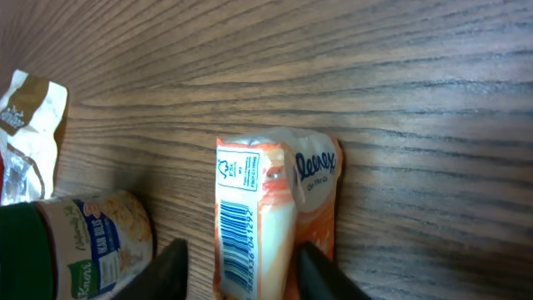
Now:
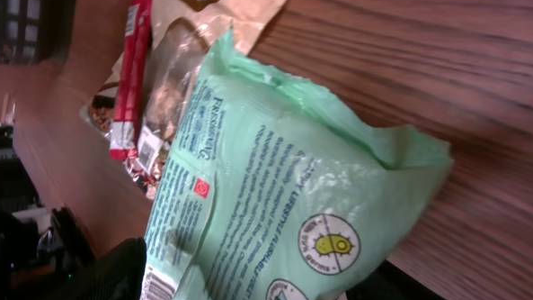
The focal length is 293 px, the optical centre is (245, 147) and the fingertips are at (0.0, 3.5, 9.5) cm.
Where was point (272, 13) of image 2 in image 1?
[57, 123]
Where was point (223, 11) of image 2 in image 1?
[28, 130]
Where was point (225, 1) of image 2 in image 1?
[31, 123]
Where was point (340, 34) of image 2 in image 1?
[89, 124]
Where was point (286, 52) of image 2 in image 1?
[72, 145]
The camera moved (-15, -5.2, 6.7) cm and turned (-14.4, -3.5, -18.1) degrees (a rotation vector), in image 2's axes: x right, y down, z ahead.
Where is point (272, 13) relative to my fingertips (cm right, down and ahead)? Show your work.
Match in image 1: (57, 123)
Lens distortion: small
Corrected for the turn = (57, 123) rotated by (14.4, 3.5, 18.1) degrees = (97, -9)
Shift in x = 97 - 272 = -175 px
Pixels from centre = 97 - 245 = -148 px
Depth = (focal length * move right - pixels from centre * move ahead) / shift = (293 * (-15) - (-148) * 6.7) / (-175) = (-4395 - (-991.6)) / (-175) = -3403.4 / (-175) = 19.4 cm
Right of the camera = (x - centre x) * depth / focal length = (272 - 245) * 19.4 / 293 = 1.8 cm
Down from the camera = (y - centre y) * depth / focal length = (13 - 147) * 19.4 / 293 = -8.9 cm
Offset = (right, down, depth) - fingertips = (1.8, -8.9, 19.4) - (0.0, 3.5, 9.5) = (1.8, -12.4, 9.9) cm
If I closed now, would that point be between the fingertips? no
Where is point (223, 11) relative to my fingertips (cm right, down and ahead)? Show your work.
Match in image 1: (28, 130)
Lens distortion: small
Corrected for the turn = (28, 130) rotated by (14.4, 3.5, 18.1) degrees = (67, -11)
Shift in x = 67 - 223 = -156 px
Pixels from centre = 67 - 245 = -178 px
Depth = (focal length * move right - pixels from centre * move ahead) / shift = (293 * (-15) - (-178) * 6.7) / (-156) = (-4395 - (-1192.6)) / (-156) = -3202.4 / (-156) = 20.5 cm
Right of the camera = (x - centre x) * depth / focal length = (223 - 245) * 20.5 / 293 = -1.5 cm
Down from the camera = (y - centre y) * depth / focal length = (11 - 147) * 20.5 / 293 = -9.5 cm
Offset = (right, down, depth) - fingertips = (-1.5, -9.5, 20.5) - (0.0, 3.5, 9.5) = (-1.5, -13.0, 11.0) cm
If I closed now, would that point be between the fingertips? no
